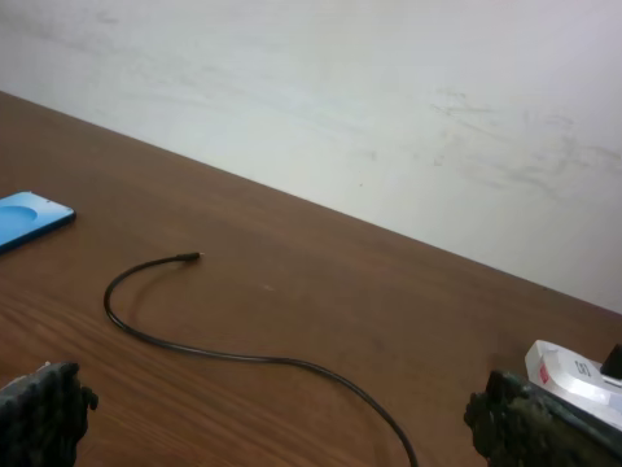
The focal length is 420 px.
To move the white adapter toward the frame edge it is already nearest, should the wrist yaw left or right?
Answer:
left
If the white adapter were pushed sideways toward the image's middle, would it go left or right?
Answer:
left
